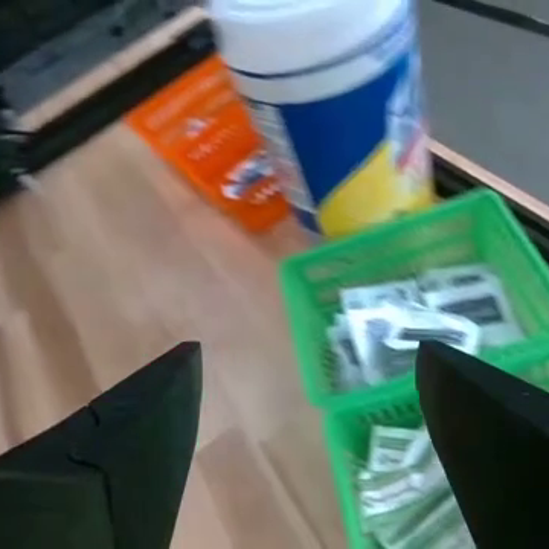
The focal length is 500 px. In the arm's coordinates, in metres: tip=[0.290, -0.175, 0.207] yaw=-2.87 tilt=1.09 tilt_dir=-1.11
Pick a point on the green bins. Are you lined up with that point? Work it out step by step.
Green bins: pixel (415, 322)
Spot straight below the gripper: (416, 534)
Offset right in the picture ≈ 0.021 m
Offset up in the picture ≈ 0.120 m
Picture right, in the arm's axes = (cos(yaw), sin(yaw)) = (cos(-2.87), sin(-2.87)) = (-0.963, -0.268)
Picture up, in the arm's axes = (-sin(yaw), cos(yaw)) = (0.268, -0.963)
Move = offset right * picture right + offset up * picture up = 0.021 * (-0.963, -0.268) + 0.120 * (0.268, -0.963) = (0.012, -0.121) m
Target = tip + move = (0.290, -0.175) + (0.012, -0.121) = (0.302, -0.296) m
Length of the move = sqrt(0.012^2 + (-0.121)^2) = 0.122 m
Lined up (within 0.02 m)? 0.122 >= 0.02, so no
